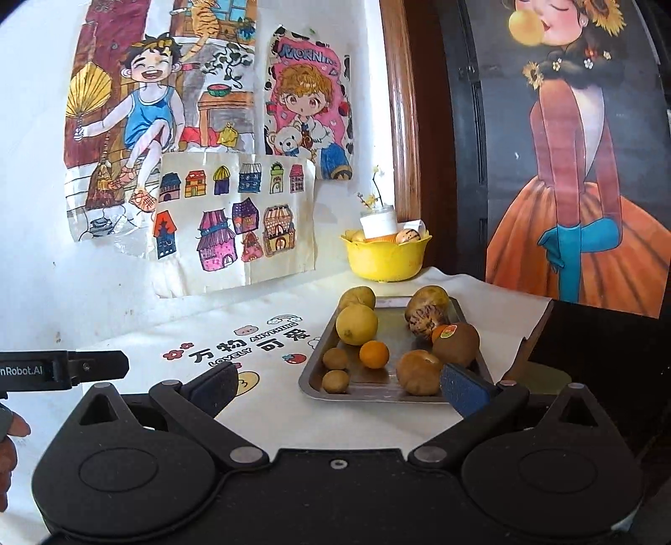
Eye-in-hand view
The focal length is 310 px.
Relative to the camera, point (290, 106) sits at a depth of 604 mm.
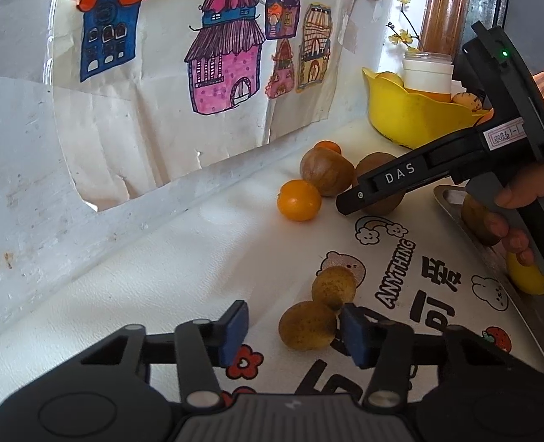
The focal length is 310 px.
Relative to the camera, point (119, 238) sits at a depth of 199 mm.
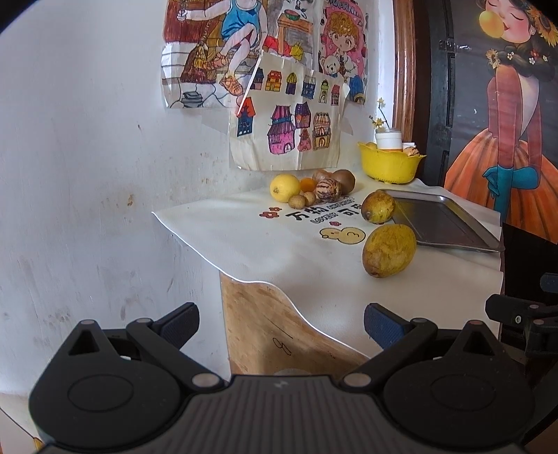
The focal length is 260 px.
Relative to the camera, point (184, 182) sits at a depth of 441 mm.
